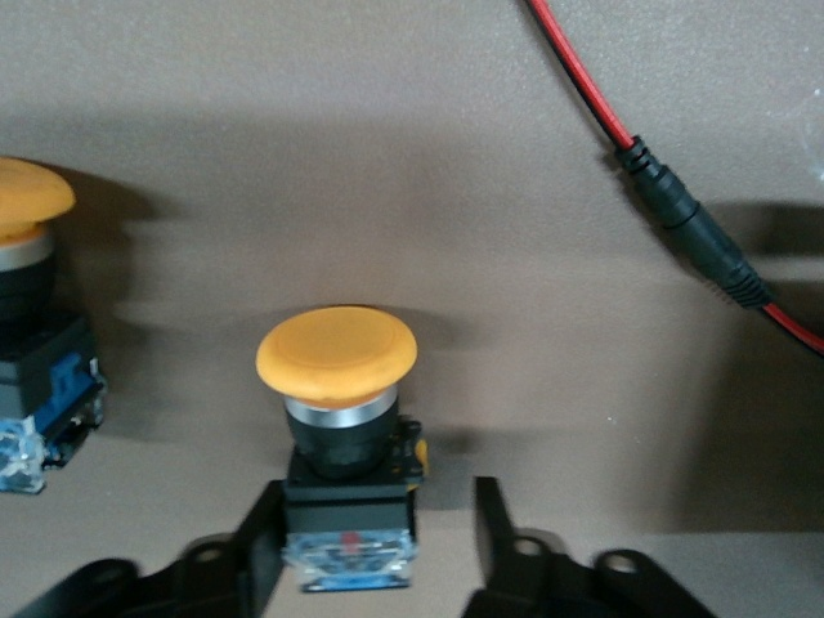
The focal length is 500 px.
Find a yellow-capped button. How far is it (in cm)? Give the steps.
Location: (332, 357)
Opposite edges: (256, 357), (415, 357)
Apparent size = 415 - 256 = 159 px
Real size ≈ 3.7 cm
Depth = focal length × real size / apparent size = 500 × 3.7 / 159 = 11.6 cm
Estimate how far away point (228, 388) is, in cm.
14.7
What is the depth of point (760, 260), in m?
0.137
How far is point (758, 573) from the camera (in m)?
0.183
